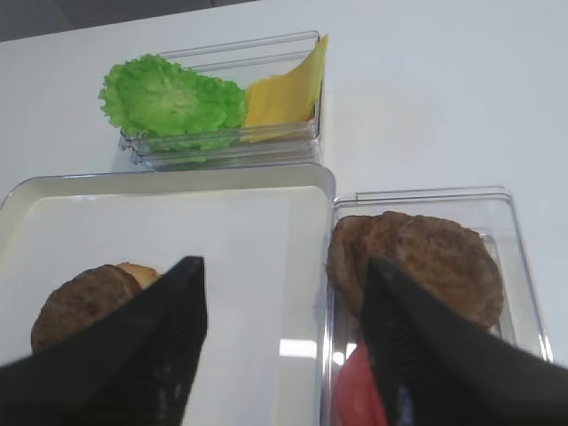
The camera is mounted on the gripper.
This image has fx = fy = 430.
### If paper is unrolled rightward across the image from beyond both, which of the yellow cheese slices near (288, 93) or the ruffled green lettuce leaf near (173, 99) vanishes under it first?
The ruffled green lettuce leaf.

### With col = int(2 * x / width), which index would the ruffled green lettuce leaf near (173, 99) get, column 1 or column 0?
Column 0.

